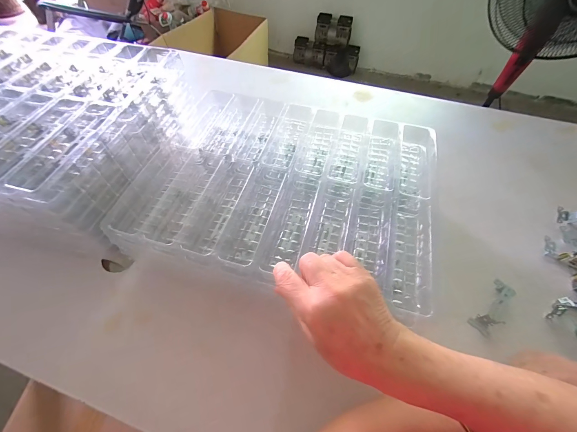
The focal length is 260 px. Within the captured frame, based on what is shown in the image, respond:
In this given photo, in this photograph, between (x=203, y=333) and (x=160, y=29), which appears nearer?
(x=203, y=333)

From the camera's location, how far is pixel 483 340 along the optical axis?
0.39m

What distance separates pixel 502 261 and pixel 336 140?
36.3cm

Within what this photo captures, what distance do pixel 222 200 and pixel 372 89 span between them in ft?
2.03

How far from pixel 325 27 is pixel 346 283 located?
247.2 centimetres

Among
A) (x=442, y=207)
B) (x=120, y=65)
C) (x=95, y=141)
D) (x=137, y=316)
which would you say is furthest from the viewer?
(x=442, y=207)

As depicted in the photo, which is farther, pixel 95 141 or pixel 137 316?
pixel 137 316

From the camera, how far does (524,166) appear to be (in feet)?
2.13

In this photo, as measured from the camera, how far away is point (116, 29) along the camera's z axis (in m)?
1.85

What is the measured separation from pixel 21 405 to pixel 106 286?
0.42 m

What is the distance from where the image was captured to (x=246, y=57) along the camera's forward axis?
68.90 inches

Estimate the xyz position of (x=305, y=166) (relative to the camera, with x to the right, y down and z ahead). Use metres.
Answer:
(0.028, -0.086, 0.443)

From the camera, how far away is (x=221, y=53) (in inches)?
88.31

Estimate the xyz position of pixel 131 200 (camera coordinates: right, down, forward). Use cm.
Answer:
(-23.9, -2.4, 39.4)

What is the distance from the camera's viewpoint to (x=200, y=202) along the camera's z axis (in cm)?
39.9

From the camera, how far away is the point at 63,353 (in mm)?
382

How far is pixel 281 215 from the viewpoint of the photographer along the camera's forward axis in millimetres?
382

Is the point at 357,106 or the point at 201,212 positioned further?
the point at 357,106

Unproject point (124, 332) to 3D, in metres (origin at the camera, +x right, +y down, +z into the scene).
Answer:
(-0.252, 0.179, 0.398)

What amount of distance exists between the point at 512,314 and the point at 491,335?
51 millimetres

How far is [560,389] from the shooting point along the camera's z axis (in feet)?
0.72

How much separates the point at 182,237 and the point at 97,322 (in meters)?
0.21

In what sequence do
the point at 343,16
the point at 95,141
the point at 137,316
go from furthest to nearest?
the point at 343,16 → the point at 137,316 → the point at 95,141
